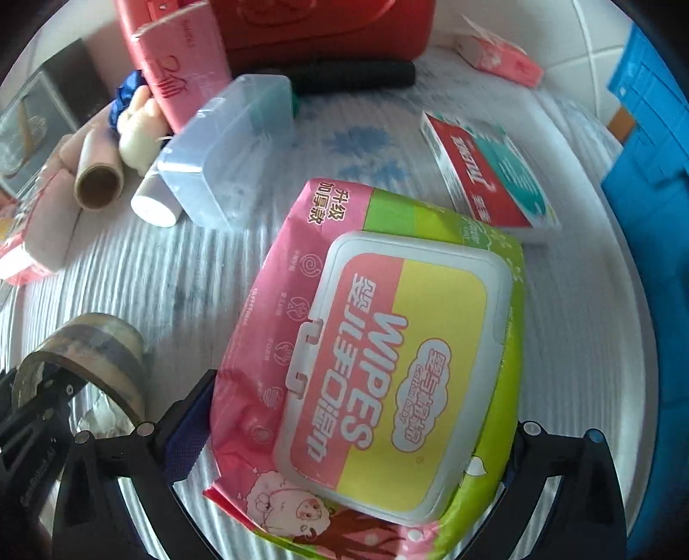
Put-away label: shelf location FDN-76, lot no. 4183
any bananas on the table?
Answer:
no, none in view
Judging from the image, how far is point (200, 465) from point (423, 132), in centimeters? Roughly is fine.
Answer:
approx. 25 centimetres
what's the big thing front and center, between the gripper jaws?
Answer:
pack of baby wipes
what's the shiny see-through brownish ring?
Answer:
It's a roll of clear packing tape.
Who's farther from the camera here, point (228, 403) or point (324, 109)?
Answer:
point (324, 109)
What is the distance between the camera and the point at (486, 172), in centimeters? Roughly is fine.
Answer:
approx. 13 centimetres
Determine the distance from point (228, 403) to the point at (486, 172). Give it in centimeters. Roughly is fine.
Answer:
approx. 17 centimetres
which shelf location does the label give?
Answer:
The shelf location is FDN-76.
